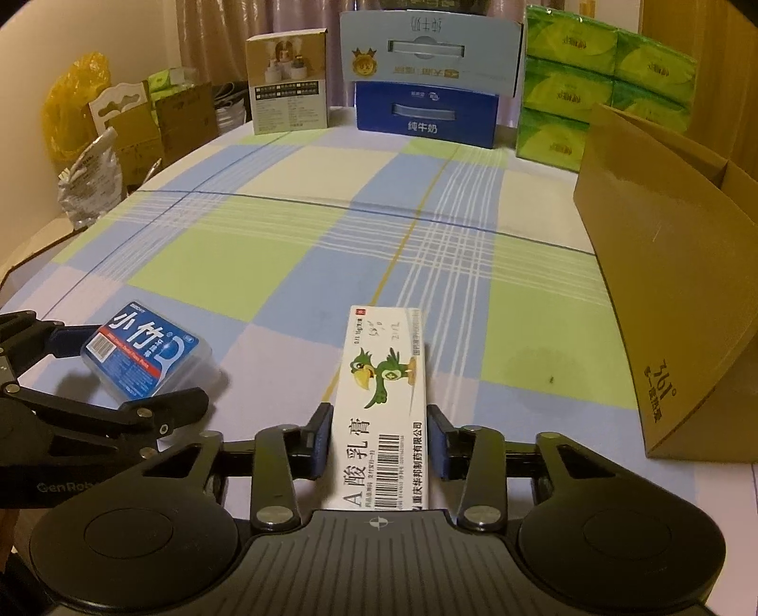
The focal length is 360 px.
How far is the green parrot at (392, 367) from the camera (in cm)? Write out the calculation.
True span ≈ 2.7 cm
Edges: (356, 381), (415, 359)
Span in the image = √((415 − 356)² + (381 − 359)²) = 63 px
Distance from the camera = focal length × true span / span in the image = 360 × 2.7 / 63 = 15.4 cm
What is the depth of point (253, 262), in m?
0.27
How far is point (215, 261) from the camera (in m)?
0.28
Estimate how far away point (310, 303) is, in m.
0.24
